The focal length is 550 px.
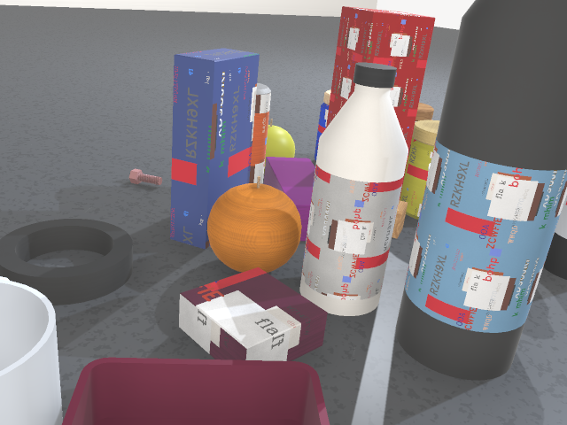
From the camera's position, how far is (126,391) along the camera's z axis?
30.9cm

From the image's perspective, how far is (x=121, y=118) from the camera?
36.87 inches

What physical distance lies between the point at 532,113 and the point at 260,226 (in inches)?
8.68

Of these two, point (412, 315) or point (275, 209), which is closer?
point (412, 315)

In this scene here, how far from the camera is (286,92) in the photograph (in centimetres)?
130.3

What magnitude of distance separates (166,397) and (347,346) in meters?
0.146

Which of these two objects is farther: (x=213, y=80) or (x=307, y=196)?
(x=307, y=196)

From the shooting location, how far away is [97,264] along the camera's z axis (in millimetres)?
431

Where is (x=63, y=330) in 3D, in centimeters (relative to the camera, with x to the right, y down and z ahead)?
(-15.6, 8.4, 38.8)

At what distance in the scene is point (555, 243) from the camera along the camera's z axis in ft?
1.790

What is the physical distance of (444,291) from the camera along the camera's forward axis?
0.368 metres

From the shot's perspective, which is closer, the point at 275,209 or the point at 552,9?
the point at 552,9

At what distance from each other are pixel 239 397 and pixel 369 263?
0.158 m

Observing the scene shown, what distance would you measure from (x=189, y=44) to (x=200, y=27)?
687 millimetres

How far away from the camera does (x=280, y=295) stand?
0.404 meters

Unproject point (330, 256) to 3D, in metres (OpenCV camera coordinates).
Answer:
(0.037, 0.034, 0.426)

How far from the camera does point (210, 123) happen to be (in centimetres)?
47.6
